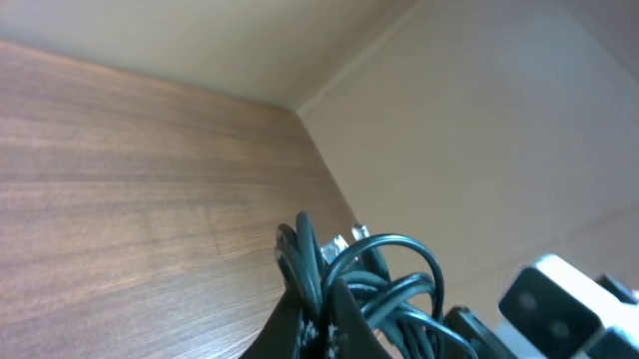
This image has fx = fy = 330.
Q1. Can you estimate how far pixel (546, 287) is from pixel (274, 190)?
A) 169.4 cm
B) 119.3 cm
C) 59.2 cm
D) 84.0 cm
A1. C)

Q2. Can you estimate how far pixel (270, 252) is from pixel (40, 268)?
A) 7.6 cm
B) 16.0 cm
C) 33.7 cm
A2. C)

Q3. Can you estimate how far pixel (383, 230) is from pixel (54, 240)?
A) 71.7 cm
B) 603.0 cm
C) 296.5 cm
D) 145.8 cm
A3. A)

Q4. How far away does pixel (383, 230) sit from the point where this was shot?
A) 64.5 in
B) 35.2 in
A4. B)

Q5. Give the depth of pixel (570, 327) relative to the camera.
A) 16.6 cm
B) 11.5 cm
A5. A)

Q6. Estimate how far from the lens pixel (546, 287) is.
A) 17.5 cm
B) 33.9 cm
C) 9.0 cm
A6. A)

